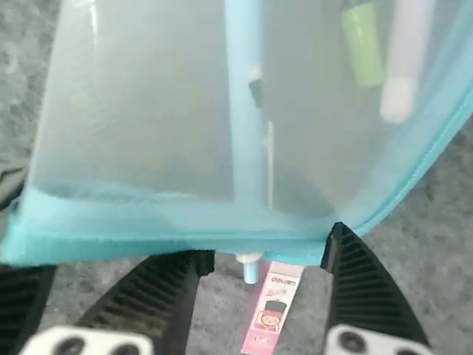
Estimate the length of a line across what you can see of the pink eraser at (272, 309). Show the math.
Actual span: about 1.6 cm
Edges: (257, 304), (287, 314)
Span in the image = sqrt((287 - 257)^2 + (314 - 304)^2) = 32 px
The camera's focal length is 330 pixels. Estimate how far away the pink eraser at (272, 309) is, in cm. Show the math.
Distance from the camera = focal length * actual span / span in the image = 330 * 1.6 / 32 = 16.5 cm
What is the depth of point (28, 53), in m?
0.138
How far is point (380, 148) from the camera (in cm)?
14.4
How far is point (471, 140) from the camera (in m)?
0.144
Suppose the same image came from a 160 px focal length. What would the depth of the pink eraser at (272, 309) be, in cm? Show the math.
Distance from the camera = focal length * actual span / span in the image = 160 * 1.6 / 32 = 8.0 cm
